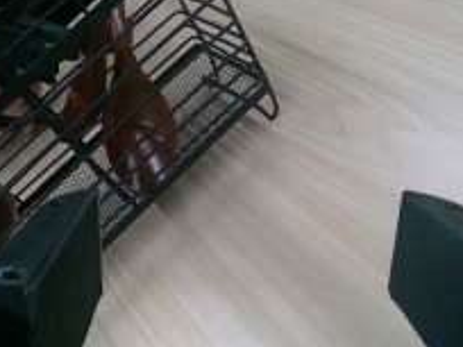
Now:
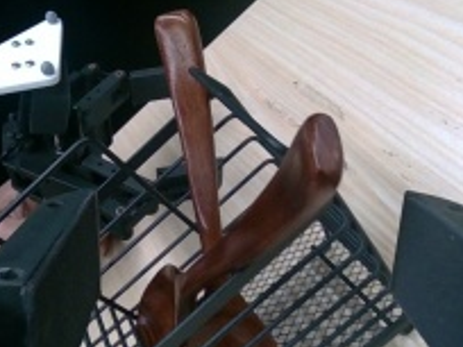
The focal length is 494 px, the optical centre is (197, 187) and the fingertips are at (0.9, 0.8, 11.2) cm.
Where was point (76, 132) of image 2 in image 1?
out of view
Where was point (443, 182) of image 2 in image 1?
[299, 25]
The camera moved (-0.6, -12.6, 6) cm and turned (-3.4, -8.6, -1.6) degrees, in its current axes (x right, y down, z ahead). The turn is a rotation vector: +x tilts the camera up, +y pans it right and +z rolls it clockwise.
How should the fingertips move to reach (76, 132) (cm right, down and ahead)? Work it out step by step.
In image 1: out of view, so can't triangulate
Depth by eye ≈ 30.0 cm
Right of the camera = (x − centre x) × depth / focal length = (76 − 197) × 30.0 / 494 = -7.3 cm
Down from the camera = (y − centre y) × depth / focal length = (132 − 187) × 30.0 / 494 = -3.3 cm
From the fingertips = (right, down, depth) − fingertips = (-7.3, -3.3, 30.0) − (0.9, 0.8, 11.2) = (-8.2, -4.1, 18.8) cm
If I closed now, would that point be between the fingertips? no
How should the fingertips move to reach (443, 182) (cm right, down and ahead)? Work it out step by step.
In image 1: (299, 25)
Lens distortion: small
With the camera's turn undone = (299, 25) rotated by (3.4, 8.6, 1.6) degrees = (388, -12)
Disparity in y = -12 − 182 = -194 px
Pixels from centre = -12 − 187 = -199 px
Depth = (focal length × move down − pixels from centre × move ahead) / disparity = (494 × (-12.6) − (-199) × 6) / (-194) = (-6224.4 − (-1194)) / (-194) = -5030.4 / (-194) = 25.9 cm
Right of the camera = (x − centre x) × depth / focal length = (443 − 197) × 25.9 / 494 = 12.9 cm
Down from the camera = (y − centre y) × depth / focal length = (182 − 187) × 25.9 / 494 = -0.3 cm
From the fingertips = (right, down, depth) − fingertips = (12.9, -0.3, 25.9) − (0.9, 0.8, 11.2) = (12.0, -1.1, 14.7) cm
If I closed now, would that point be between the fingertips? no
